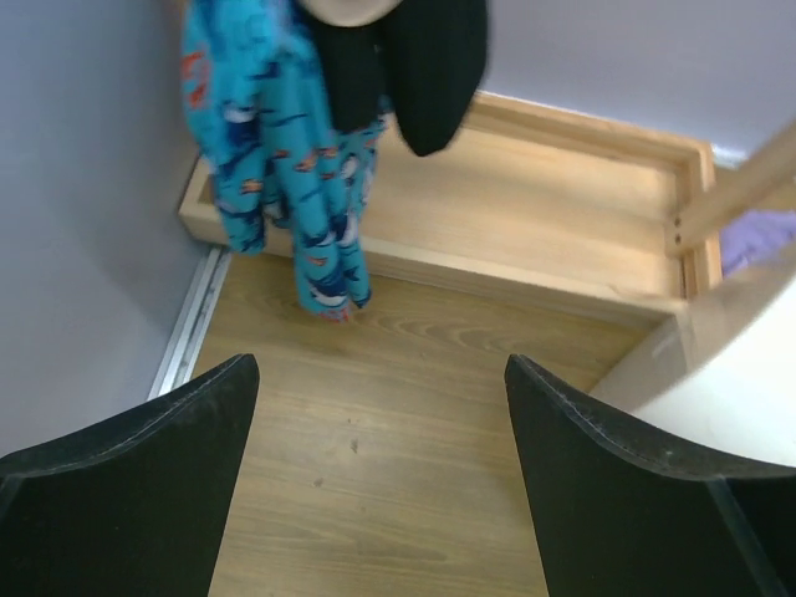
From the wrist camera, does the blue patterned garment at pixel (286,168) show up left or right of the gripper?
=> left
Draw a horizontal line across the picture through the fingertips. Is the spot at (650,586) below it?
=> yes
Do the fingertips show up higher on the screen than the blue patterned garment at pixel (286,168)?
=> no
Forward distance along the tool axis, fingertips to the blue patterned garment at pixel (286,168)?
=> approx. 12 centimetres
